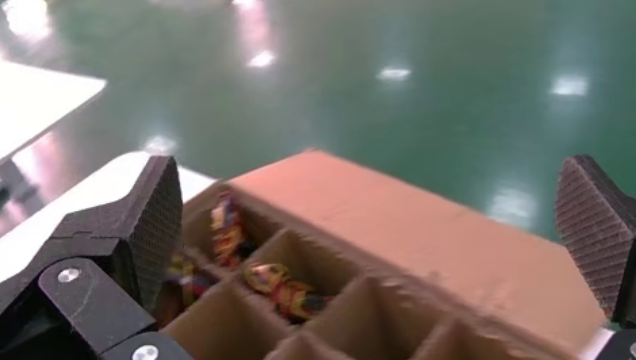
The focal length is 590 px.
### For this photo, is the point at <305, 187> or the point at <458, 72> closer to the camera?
the point at <305, 187>

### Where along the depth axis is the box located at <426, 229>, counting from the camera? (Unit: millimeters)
546 mm

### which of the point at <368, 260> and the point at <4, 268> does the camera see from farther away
the point at <4, 268>

